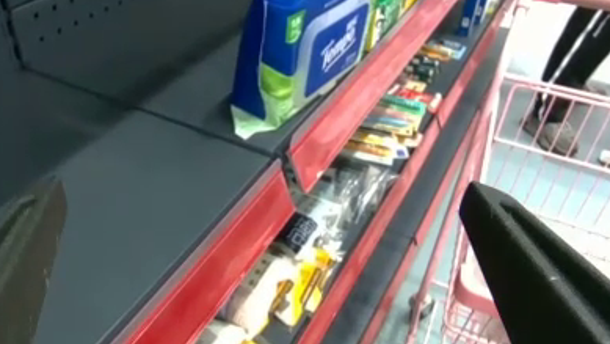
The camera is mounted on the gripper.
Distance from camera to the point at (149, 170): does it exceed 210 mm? yes
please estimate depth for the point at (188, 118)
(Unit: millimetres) Approximately 448 mm.
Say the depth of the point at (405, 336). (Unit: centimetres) Approximately 137.4 cm.
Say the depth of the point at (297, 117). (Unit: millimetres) That's 462 mm.
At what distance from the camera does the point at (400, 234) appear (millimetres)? About 1498 mm from the camera.
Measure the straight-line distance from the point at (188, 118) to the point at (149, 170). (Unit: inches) roughly 3.1 in
